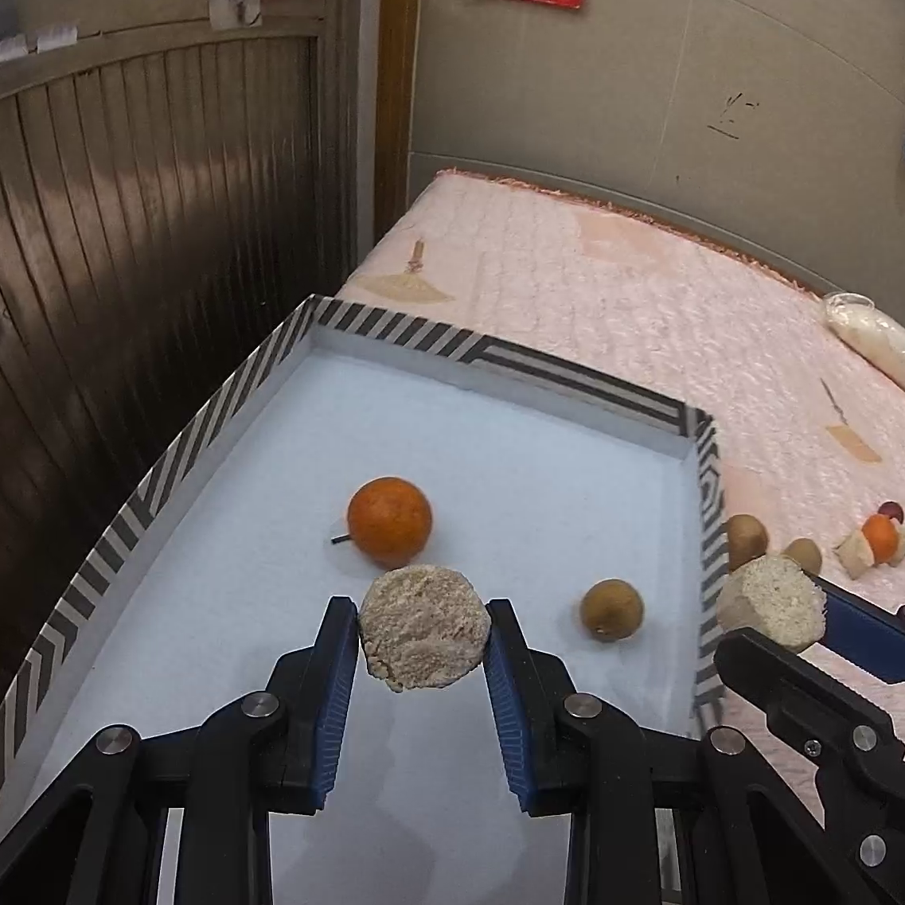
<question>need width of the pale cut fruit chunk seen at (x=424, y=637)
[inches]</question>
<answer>Around 1.1 in across.</answer>
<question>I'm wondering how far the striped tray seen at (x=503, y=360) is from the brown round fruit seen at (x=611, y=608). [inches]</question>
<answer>About 5.3 in.</answer>
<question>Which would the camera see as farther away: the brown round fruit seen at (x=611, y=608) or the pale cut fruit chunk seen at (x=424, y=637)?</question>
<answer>The brown round fruit.</answer>
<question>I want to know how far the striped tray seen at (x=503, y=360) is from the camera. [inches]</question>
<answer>The camera is 9.5 in from the striped tray seen at (x=503, y=360).</answer>
